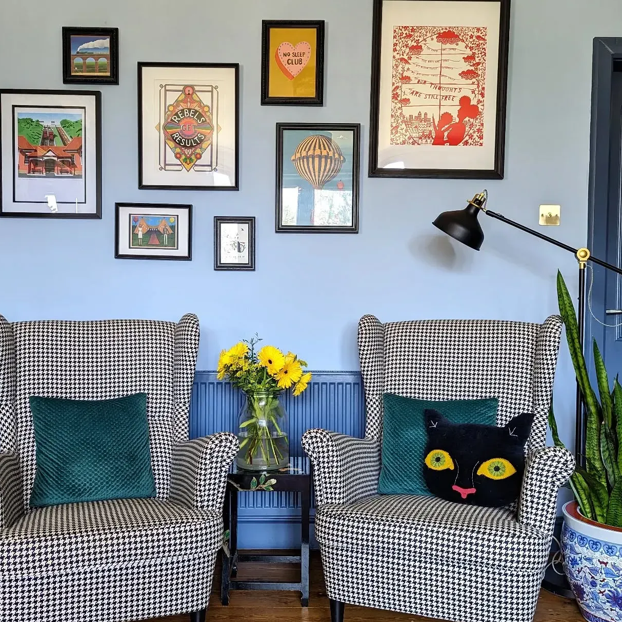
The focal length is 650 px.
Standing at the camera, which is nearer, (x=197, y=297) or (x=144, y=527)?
(x=144, y=527)

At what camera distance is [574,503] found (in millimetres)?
2257

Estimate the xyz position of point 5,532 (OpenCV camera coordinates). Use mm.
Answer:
(-820, 595, 1715)

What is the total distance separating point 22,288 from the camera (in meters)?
2.70

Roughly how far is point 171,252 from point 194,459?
1039 millimetres

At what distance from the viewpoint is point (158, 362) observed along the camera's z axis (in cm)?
229

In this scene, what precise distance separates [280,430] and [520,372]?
859mm

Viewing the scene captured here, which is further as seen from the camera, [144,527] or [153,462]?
[153,462]

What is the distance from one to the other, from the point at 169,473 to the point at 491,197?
1.71 m

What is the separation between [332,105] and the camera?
274 centimetres

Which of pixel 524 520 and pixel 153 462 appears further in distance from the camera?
pixel 153 462

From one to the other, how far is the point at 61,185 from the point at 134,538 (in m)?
1.57

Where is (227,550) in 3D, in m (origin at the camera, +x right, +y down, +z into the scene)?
(-0.29, 0.83, 2.23)

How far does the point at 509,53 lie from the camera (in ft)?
9.04

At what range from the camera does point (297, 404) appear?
270 cm

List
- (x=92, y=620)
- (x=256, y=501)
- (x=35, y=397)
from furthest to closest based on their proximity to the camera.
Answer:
1. (x=256, y=501)
2. (x=35, y=397)
3. (x=92, y=620)

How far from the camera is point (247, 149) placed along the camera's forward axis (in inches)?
108

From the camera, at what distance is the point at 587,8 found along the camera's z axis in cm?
275

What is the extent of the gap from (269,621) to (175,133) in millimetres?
1894

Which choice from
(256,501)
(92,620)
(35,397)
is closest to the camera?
(92,620)

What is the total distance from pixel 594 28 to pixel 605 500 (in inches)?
74.8

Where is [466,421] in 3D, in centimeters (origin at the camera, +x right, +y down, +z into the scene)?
(52, 37, 220)

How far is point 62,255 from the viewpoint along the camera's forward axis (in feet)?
8.88
